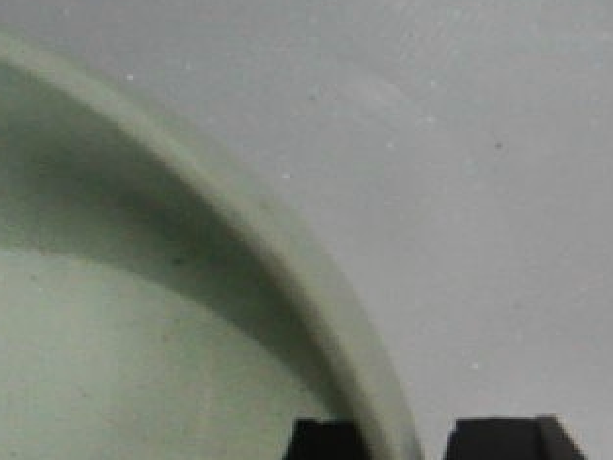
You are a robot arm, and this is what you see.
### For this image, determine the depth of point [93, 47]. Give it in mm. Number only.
166

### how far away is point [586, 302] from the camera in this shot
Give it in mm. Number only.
151

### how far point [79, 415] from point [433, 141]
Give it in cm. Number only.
7.0

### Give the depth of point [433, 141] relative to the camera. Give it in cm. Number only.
15.4

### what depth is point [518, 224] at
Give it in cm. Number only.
15.2

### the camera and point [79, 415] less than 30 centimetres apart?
yes

